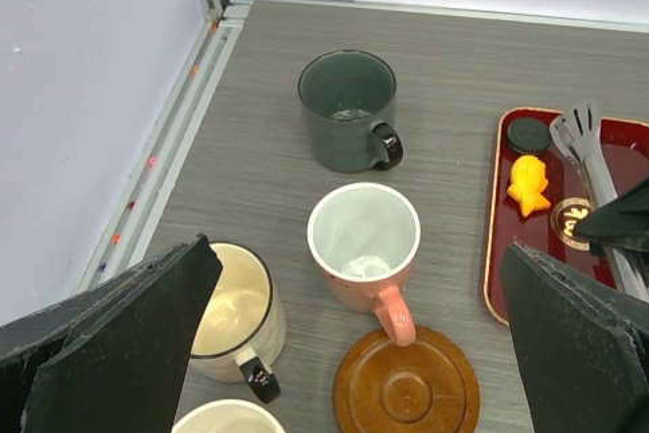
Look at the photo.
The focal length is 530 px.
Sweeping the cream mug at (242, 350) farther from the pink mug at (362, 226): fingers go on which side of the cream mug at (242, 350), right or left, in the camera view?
right
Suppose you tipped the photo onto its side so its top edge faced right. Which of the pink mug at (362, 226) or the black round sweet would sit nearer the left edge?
the pink mug
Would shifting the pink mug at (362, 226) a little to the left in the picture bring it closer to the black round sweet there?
no
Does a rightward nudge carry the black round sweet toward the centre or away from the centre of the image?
away from the centre
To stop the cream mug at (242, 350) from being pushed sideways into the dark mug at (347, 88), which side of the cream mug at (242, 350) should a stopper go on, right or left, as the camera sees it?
right
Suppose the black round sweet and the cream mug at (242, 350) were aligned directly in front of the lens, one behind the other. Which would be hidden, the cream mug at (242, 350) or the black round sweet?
the black round sweet
